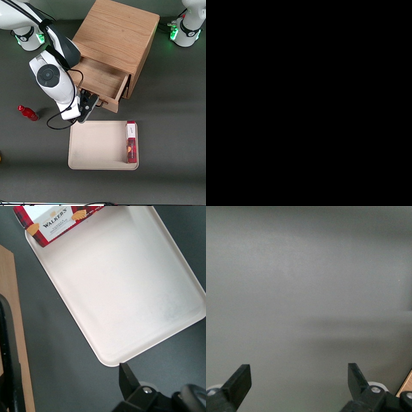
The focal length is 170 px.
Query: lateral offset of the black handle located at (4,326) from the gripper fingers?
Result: 4.3 cm to the left
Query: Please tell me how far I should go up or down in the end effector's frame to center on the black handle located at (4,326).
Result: 4.6 cm up
